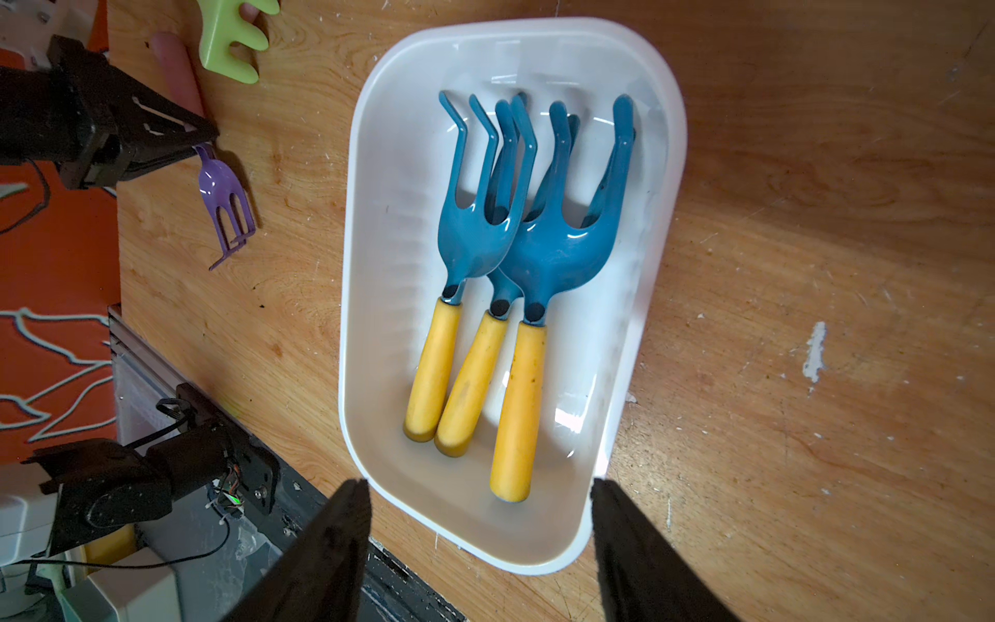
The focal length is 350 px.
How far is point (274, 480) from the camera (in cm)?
39.2
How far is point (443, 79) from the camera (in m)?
0.190
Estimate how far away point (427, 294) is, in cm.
26.3
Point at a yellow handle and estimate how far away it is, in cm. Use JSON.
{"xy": [523, 396], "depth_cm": 20.2}
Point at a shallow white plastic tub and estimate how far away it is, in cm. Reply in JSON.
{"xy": [578, 61], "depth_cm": 15.1}
